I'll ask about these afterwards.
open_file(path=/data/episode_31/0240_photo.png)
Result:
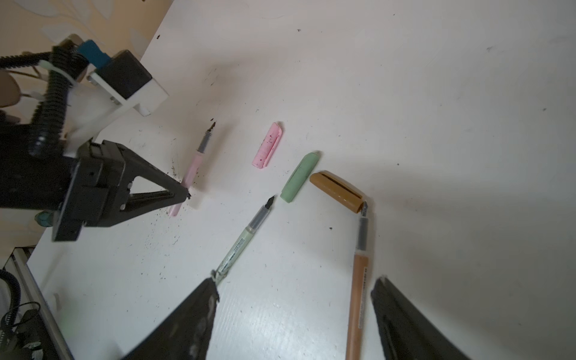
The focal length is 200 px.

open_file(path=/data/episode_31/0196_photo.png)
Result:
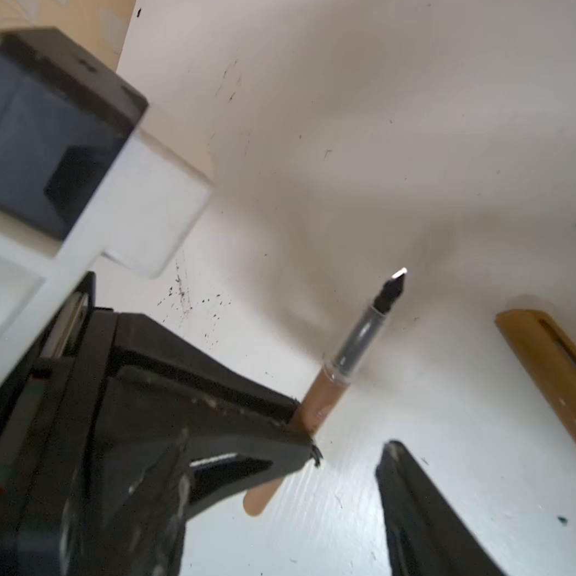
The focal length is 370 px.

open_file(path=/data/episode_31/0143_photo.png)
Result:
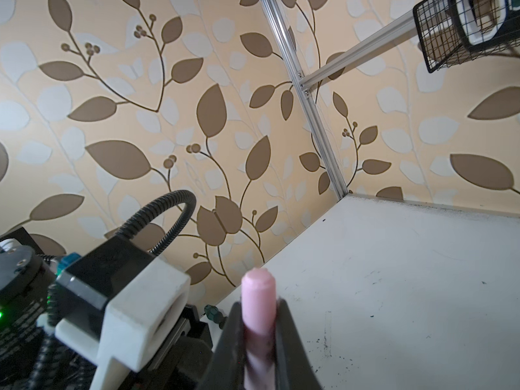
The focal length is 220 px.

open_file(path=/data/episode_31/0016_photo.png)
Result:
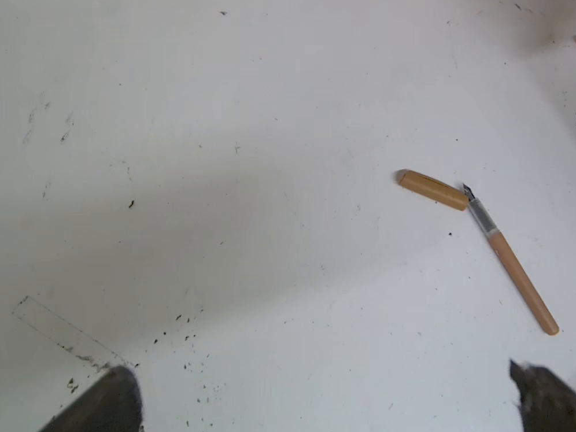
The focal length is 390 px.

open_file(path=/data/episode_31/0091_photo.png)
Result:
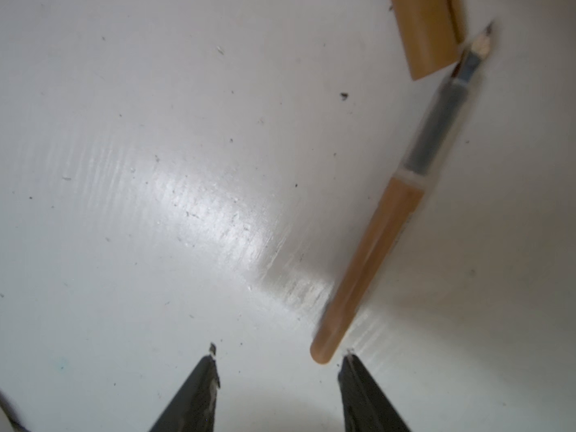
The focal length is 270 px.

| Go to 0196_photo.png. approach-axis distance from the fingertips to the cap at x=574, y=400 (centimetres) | 2.4 |
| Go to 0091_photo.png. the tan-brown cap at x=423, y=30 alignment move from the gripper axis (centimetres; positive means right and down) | 4.3, -9.7 |
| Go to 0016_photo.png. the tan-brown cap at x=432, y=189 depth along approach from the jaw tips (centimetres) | 21.6 |
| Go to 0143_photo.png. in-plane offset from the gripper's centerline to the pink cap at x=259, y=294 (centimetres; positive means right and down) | 0.1, -2.1 |
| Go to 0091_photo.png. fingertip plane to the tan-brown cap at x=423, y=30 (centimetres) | 2.9 |
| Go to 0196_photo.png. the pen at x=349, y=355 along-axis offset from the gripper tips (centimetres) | 4.6 |
